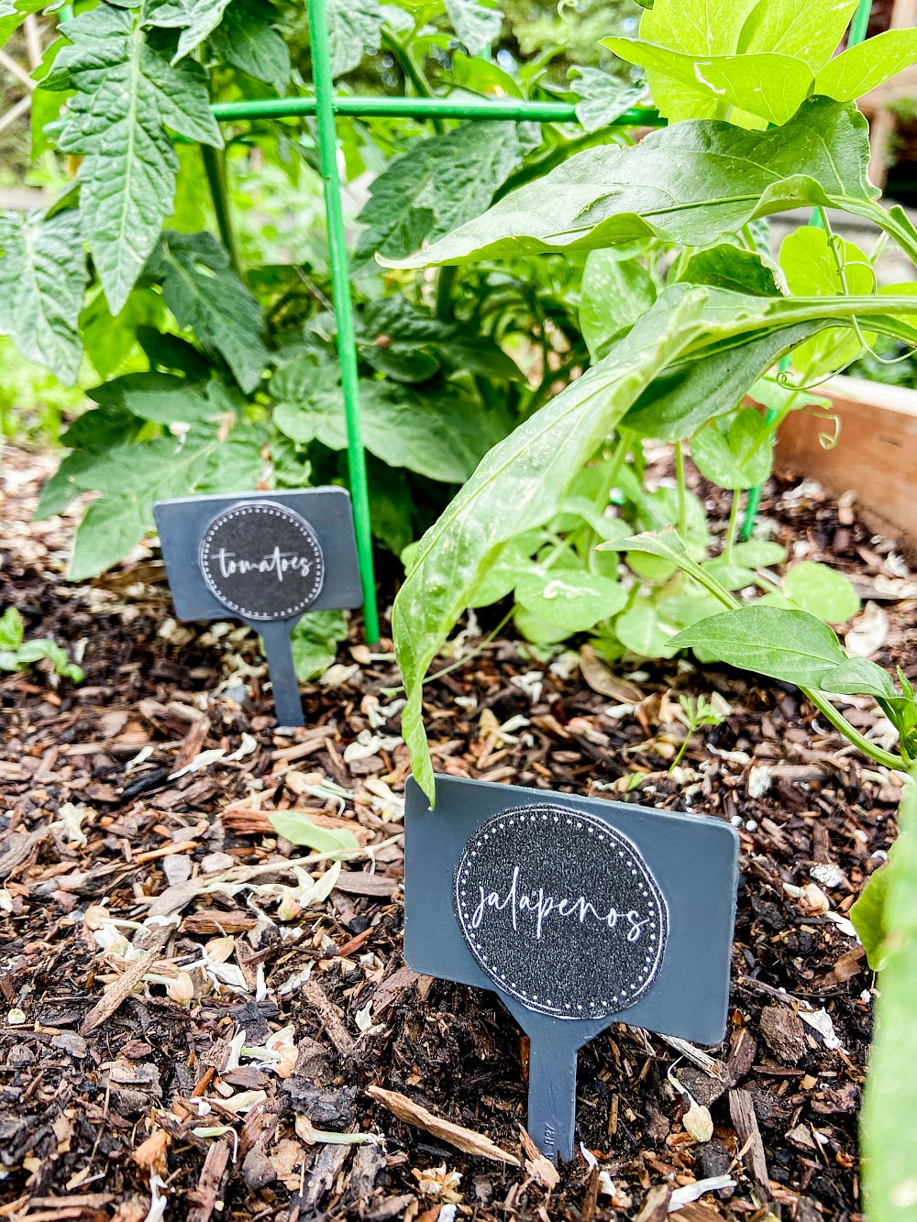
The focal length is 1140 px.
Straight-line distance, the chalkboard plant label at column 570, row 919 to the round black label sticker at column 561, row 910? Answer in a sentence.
distance from the chalkboard plant label at column 570, row 919 to the round black label sticker at column 561, row 910 is roughly 3mm

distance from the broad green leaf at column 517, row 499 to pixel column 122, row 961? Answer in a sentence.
Pixel column 122, row 961 lies at a distance from the broad green leaf at column 517, row 499 of about 190mm.

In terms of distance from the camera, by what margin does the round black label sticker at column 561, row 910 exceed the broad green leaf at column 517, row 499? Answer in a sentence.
In this image, the round black label sticker at column 561, row 910 is behind the broad green leaf at column 517, row 499 by roughly 45mm.

